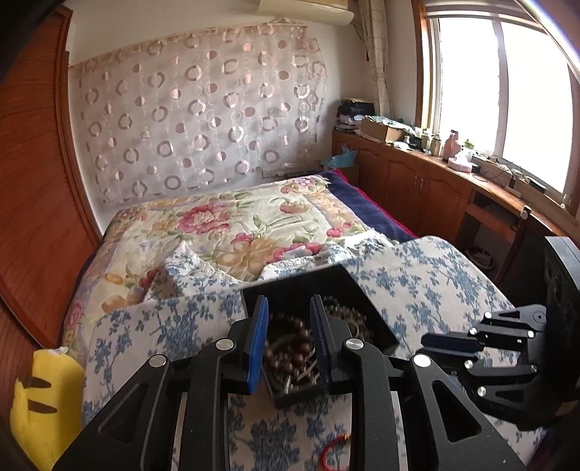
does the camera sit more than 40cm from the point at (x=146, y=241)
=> Yes.
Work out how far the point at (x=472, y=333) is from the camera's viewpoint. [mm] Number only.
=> 131
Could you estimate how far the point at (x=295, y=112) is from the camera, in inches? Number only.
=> 70.6
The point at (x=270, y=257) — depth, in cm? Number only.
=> 79.3
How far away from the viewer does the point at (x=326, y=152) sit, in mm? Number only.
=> 2136
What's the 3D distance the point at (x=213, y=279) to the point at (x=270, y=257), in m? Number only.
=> 0.224
